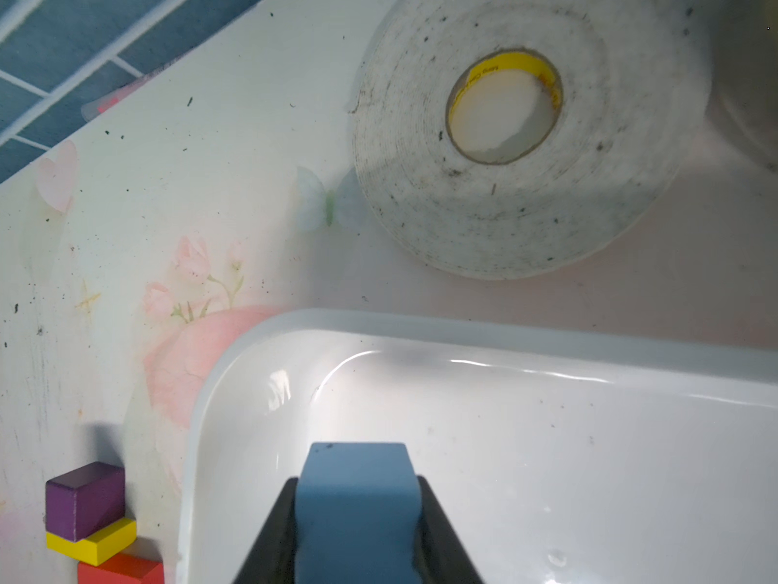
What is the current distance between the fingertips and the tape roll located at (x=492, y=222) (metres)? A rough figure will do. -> 0.10 m
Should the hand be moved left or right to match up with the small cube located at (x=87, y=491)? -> Left
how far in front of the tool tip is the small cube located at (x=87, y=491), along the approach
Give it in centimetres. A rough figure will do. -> 7 cm
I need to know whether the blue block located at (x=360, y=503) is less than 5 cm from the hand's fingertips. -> Yes
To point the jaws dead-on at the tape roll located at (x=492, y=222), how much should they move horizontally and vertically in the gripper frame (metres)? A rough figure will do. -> 0.06 m to the right, 0.06 m up
